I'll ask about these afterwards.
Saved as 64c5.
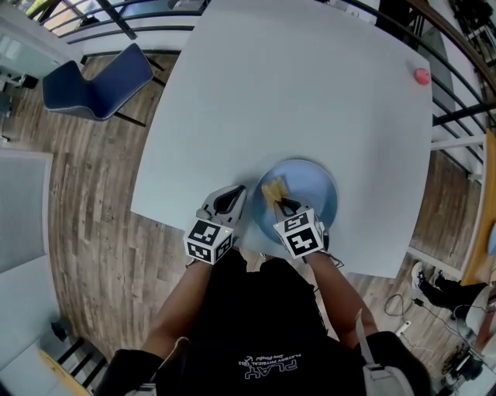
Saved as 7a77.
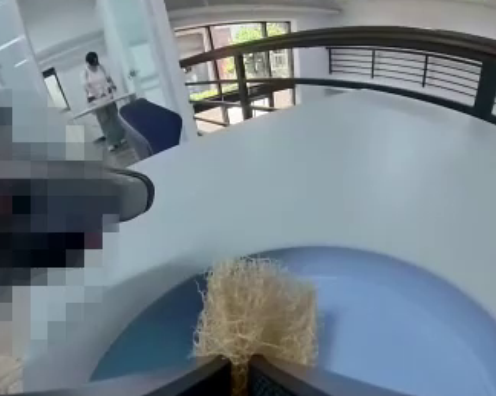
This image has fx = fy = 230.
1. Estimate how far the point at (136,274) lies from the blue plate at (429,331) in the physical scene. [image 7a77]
24.2 centimeters.
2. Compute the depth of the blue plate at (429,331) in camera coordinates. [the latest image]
10.5 centimeters.
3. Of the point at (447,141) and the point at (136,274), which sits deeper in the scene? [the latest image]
The point at (447,141).
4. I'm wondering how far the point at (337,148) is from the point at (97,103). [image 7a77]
428.1 centimeters.
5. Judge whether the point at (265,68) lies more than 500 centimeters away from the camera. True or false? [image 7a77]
True.
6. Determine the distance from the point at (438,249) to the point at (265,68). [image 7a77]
706.5 centimeters.
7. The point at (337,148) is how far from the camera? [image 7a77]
37.0 centimeters.
